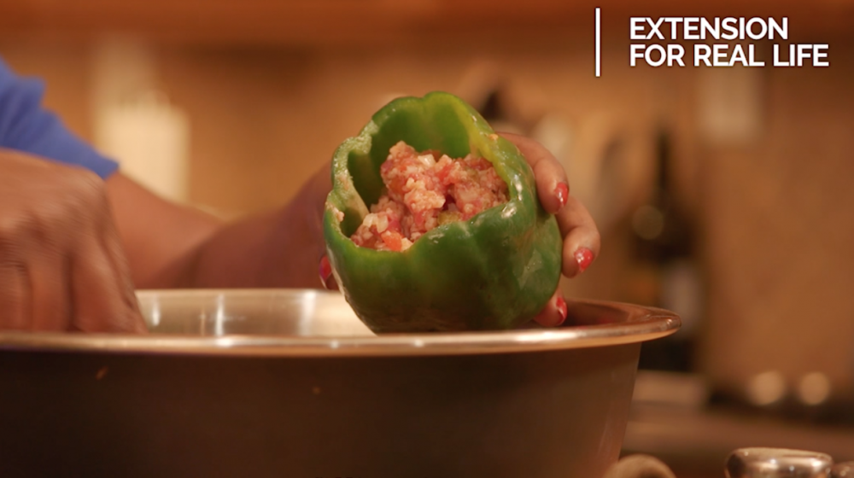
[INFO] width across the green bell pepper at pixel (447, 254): 8.9 cm
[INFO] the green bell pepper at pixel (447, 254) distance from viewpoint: 55.9 cm
